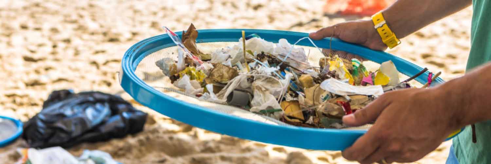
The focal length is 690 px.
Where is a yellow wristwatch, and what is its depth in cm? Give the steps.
Pixel: (385, 30)
Endpoints: (374, 14), (394, 46)
Span in the image = √((394 − 374)² + (46 − 14)²) = 38 px
Physical span ≈ 7.3 cm
Distance from the camera = focal length × physical span ÷ span in the image = 690 × 7.3 ÷ 38 = 132.6 cm
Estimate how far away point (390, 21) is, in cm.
131.2
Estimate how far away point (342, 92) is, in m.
1.09
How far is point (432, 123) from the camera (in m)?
0.94
